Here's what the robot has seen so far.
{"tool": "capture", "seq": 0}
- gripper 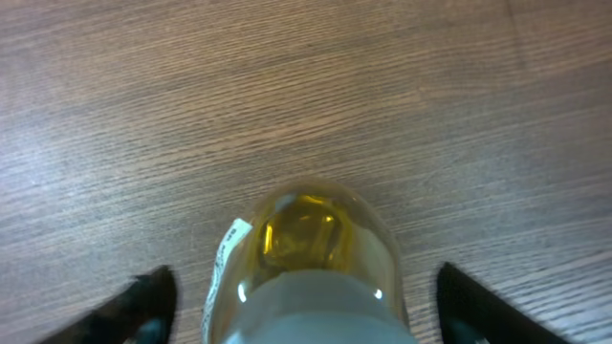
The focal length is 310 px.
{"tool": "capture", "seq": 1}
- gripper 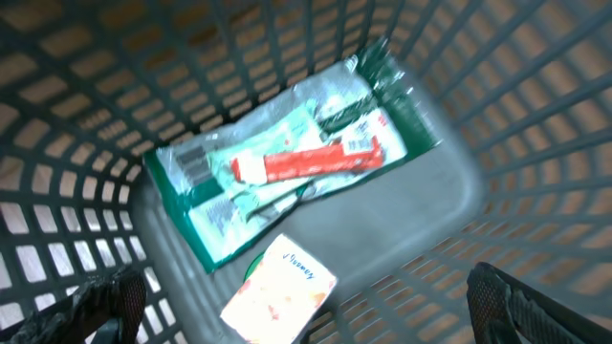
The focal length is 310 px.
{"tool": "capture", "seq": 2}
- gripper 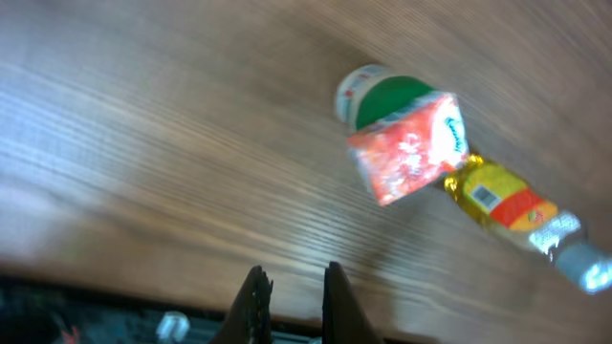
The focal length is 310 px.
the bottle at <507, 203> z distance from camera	29 cm
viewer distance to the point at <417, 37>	28 cm
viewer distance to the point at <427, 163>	21 cm
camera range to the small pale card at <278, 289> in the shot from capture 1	22 cm
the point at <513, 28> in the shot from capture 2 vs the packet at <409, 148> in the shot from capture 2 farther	The point at <513, 28> in the shot from capture 2
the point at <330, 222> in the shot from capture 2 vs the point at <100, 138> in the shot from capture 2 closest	The point at <100, 138> in the shot from capture 2
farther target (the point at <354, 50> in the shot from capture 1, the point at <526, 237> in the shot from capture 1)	The point at <354, 50> in the shot from capture 1
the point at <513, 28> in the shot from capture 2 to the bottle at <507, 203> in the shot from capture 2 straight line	17 cm
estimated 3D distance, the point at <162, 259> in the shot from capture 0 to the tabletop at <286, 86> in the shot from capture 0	13 cm
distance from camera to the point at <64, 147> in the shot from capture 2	27 cm
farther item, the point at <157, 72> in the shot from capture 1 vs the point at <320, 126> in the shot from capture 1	The point at <320, 126> in the shot from capture 1
